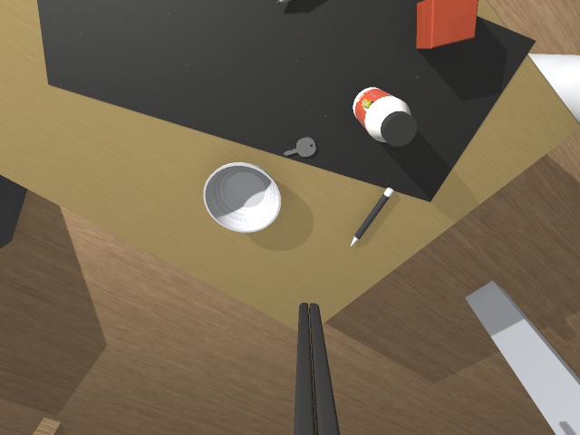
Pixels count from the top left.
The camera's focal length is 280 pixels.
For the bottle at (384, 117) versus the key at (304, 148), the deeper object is the key.
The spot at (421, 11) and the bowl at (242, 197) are 319 mm apart.
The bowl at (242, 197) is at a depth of 438 mm.
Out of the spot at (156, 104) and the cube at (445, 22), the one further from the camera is the spot at (156, 104).
